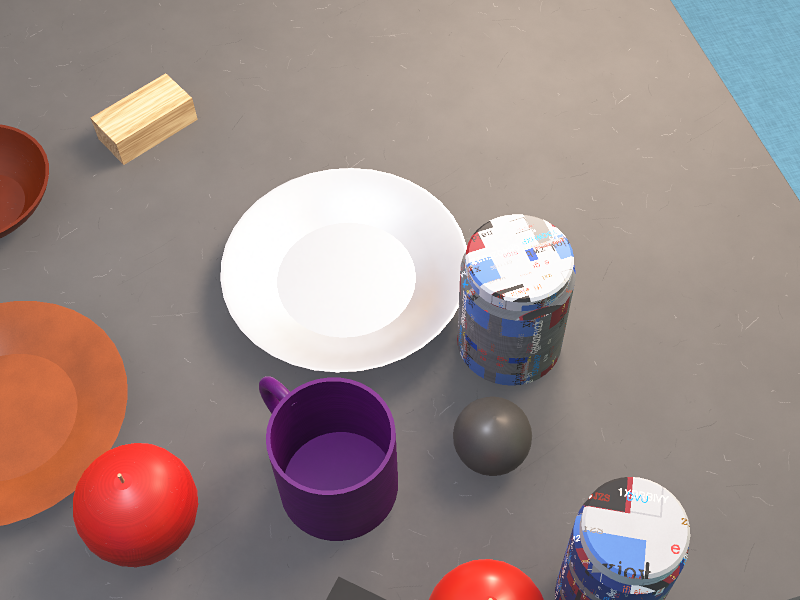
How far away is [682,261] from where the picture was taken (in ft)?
2.935

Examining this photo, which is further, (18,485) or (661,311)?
(661,311)

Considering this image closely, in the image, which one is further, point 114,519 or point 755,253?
point 755,253

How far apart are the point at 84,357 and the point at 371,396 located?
0.248 metres

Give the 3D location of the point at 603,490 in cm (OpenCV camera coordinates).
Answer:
(12.0, 11.2, 63.9)

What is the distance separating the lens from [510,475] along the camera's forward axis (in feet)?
2.603

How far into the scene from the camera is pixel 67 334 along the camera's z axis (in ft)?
2.798

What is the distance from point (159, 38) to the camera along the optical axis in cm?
105.1

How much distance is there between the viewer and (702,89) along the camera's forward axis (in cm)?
100.0

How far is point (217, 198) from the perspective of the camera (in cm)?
94.1

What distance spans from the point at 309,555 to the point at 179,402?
0.530 feet

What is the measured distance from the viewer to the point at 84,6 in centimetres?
107.8

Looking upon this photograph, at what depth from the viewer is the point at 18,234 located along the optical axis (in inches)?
36.37

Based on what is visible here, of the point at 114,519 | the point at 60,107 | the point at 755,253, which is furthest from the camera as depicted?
the point at 60,107

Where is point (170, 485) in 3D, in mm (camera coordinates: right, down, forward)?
(-153, 124, 721)

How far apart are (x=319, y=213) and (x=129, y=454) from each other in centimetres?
28.4

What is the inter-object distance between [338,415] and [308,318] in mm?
108

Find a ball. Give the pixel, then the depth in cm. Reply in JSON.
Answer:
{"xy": [492, 436], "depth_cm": 75.2}
